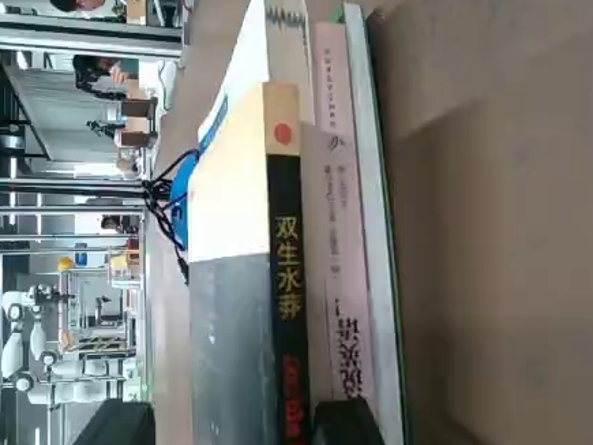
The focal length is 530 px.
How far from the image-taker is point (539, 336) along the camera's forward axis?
130mm

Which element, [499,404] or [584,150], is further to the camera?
[499,404]

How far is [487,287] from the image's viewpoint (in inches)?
5.84

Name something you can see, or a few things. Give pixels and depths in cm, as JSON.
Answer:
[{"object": "beige book", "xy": [330, 191], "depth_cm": 18.7}]

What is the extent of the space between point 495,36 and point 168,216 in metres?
0.605

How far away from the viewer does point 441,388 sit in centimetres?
16.8

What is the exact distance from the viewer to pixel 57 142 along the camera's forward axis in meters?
5.462

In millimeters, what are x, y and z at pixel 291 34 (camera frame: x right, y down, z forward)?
(-2, -66, 190)

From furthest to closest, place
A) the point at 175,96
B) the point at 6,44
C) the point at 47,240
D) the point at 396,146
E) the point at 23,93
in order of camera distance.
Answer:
the point at 23,93 → the point at 47,240 → the point at 175,96 → the point at 6,44 → the point at 396,146

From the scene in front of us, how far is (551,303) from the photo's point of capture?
0.126m

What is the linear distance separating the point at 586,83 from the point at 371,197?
8.6cm

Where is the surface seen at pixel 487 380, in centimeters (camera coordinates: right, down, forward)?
(5.3, 4.4, 14.7)

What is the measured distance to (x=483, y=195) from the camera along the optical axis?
15.1cm

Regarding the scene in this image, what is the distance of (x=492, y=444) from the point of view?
5.67 inches

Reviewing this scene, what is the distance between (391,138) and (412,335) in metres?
0.073

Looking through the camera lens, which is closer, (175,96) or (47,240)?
(175,96)

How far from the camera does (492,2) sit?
149mm

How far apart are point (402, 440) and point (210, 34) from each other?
537 millimetres
